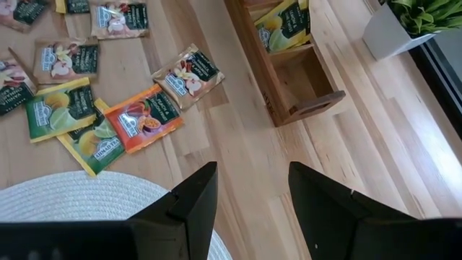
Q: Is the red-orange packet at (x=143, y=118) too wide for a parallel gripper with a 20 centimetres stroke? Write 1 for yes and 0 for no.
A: 0
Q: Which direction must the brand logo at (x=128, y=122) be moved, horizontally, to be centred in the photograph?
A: right
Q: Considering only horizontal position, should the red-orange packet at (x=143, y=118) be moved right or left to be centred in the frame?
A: right
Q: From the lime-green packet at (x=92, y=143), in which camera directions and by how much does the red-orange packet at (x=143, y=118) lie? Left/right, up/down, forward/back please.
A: right by 5.5 centimetres, then up by 3.0 centimetres, then forward by 1.6 centimetres
